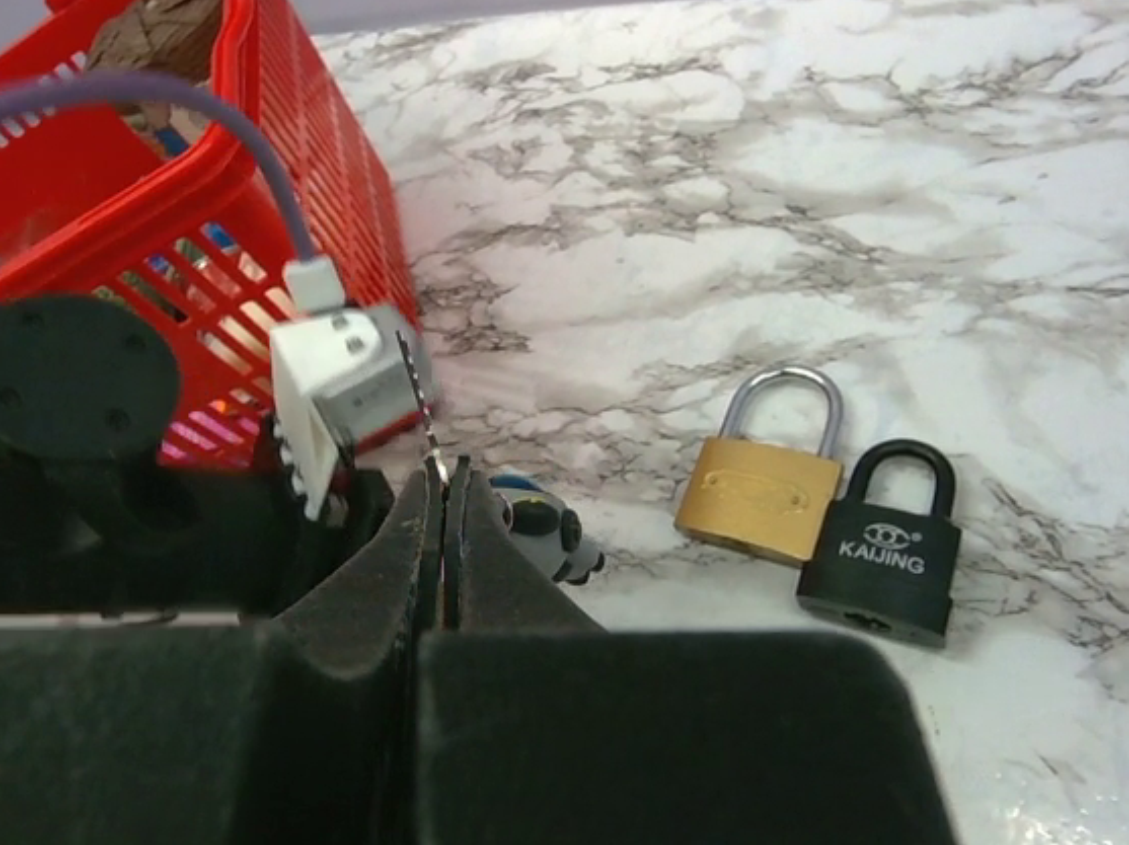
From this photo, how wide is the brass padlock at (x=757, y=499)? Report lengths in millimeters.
About 62 mm across.
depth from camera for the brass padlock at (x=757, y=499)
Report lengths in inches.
14.6 in or so.
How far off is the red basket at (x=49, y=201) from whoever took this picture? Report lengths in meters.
Estimated at 0.620 m.
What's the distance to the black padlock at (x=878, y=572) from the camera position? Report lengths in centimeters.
Roughly 32.1 cm.
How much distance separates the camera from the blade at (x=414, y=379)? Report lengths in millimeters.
It's 282 mm away.
